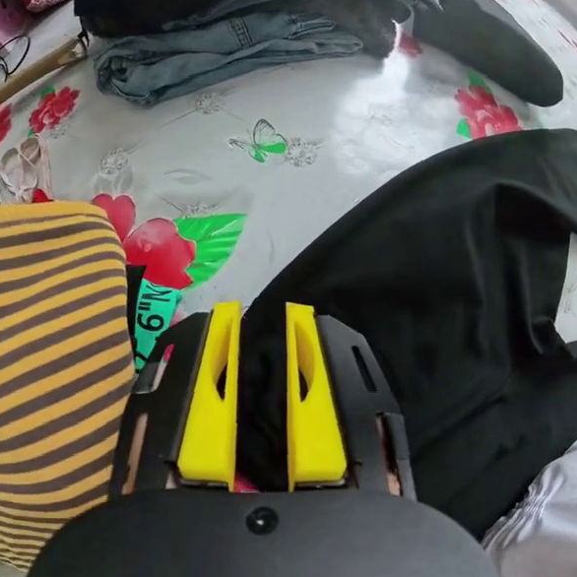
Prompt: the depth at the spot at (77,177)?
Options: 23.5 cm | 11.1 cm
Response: 23.5 cm

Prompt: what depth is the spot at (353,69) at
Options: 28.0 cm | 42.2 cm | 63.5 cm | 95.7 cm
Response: 28.0 cm

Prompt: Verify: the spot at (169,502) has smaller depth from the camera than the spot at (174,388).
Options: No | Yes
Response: Yes

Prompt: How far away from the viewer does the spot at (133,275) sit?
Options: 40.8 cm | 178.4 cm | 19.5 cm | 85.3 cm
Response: 19.5 cm

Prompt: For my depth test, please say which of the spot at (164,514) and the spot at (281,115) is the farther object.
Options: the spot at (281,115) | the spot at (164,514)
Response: the spot at (281,115)

